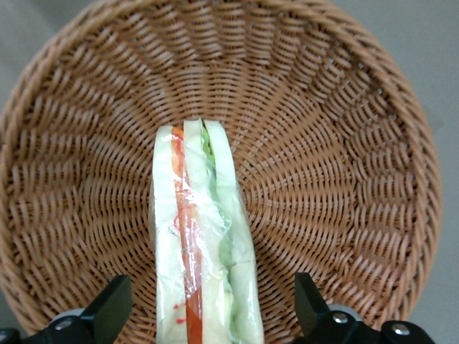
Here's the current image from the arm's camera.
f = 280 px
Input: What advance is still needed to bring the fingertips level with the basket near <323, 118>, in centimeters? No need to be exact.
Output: 7 cm
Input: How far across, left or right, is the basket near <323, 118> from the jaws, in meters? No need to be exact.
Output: Right: 0.08 m
